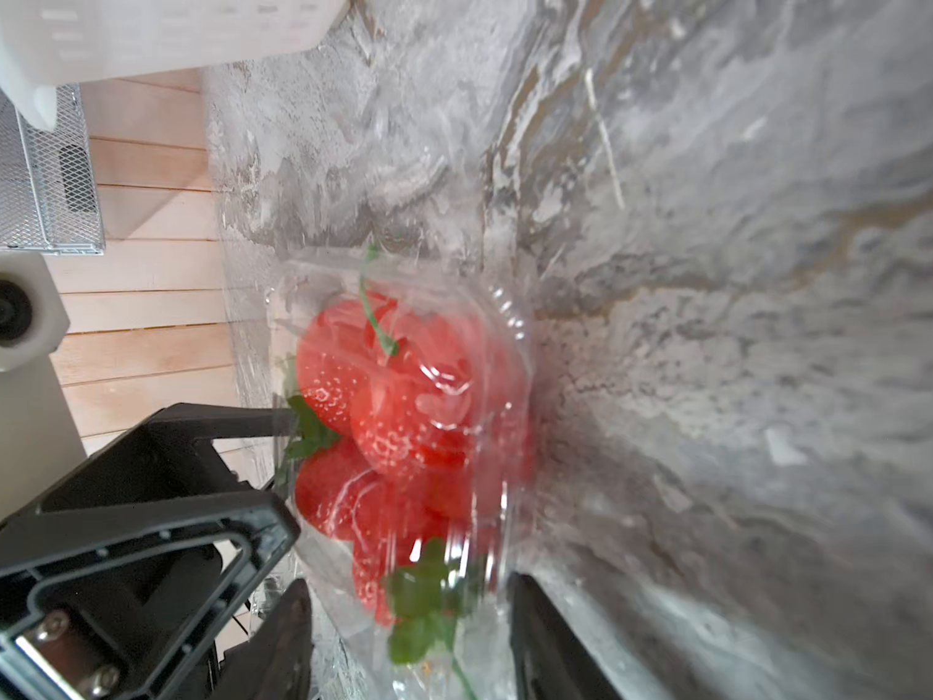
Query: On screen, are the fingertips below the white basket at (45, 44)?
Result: yes
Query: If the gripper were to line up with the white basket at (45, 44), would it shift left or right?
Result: left
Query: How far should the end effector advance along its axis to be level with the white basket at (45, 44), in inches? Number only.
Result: 3.1
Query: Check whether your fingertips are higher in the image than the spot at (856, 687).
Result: yes
